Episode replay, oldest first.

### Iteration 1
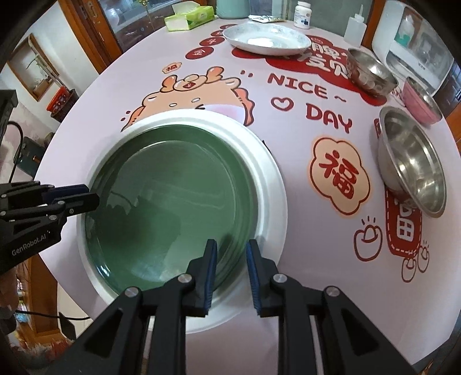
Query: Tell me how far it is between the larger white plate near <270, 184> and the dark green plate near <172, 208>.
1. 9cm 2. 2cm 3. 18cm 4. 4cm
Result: 1
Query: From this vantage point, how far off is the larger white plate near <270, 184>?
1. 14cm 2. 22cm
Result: 1
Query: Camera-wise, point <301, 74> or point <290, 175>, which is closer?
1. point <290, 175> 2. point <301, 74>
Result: 1
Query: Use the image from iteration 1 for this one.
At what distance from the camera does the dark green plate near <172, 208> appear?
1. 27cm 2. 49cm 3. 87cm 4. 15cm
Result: 4
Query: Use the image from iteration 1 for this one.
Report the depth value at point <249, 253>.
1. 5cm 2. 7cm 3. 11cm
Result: 3

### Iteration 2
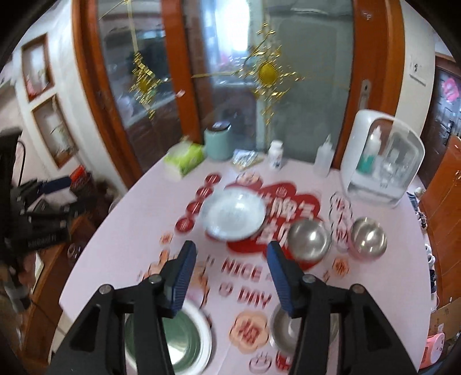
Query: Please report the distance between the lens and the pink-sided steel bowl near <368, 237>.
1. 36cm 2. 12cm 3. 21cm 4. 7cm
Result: 1
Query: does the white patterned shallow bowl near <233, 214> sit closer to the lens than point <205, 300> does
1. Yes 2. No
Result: 2
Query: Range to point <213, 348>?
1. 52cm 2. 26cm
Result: 2
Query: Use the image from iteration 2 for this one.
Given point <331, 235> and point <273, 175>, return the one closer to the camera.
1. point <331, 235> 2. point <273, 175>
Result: 1
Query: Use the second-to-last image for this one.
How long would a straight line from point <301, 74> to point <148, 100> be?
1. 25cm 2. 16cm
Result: 1
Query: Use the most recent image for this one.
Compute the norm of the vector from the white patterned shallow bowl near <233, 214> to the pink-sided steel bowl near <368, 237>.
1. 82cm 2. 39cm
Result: 2
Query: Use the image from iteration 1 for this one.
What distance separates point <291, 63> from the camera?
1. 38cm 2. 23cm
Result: 2
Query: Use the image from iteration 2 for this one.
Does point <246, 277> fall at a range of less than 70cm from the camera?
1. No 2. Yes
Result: 2
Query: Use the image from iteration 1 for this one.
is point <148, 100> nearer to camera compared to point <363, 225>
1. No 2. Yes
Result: 1
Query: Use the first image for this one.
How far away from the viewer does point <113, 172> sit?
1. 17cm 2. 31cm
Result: 1
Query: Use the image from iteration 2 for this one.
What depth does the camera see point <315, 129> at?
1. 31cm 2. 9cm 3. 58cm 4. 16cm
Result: 3
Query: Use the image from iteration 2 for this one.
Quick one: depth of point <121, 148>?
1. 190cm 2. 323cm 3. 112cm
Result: 3
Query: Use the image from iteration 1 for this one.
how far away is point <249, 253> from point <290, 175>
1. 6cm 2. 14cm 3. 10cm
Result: 3
